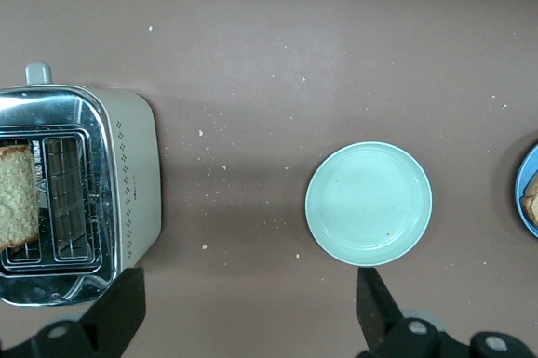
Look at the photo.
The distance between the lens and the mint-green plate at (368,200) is fifty-eight centimetres.
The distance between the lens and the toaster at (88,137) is thirty-eight centimetres.
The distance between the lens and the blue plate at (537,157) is fifty-seven centimetres.
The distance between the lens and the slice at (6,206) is thirty-seven centimetres.
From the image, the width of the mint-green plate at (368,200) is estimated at twenty centimetres.
